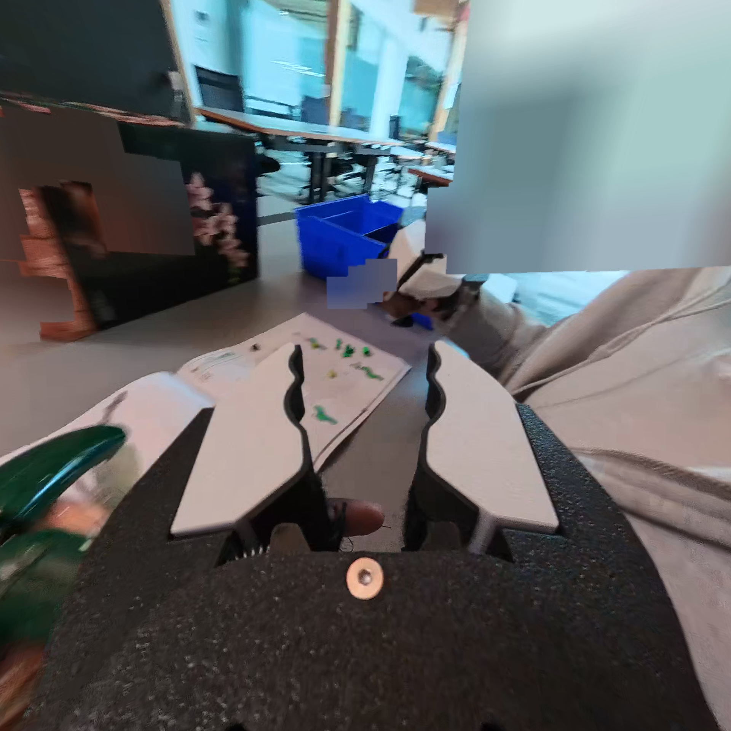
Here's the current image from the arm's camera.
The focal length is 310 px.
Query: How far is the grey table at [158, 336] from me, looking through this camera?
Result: Somewhere near 34.5cm.
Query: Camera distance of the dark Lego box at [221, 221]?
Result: Approximately 39.4cm.
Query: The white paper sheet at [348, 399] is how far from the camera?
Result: 32.1cm, roughly.
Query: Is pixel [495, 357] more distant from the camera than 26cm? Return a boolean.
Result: true
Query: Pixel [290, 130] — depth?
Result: I'd say 227.4cm.
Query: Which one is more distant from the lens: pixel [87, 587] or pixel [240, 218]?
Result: Pixel [240, 218] is farther.
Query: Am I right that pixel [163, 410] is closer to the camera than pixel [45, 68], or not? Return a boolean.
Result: true
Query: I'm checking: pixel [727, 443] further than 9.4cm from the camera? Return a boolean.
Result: true
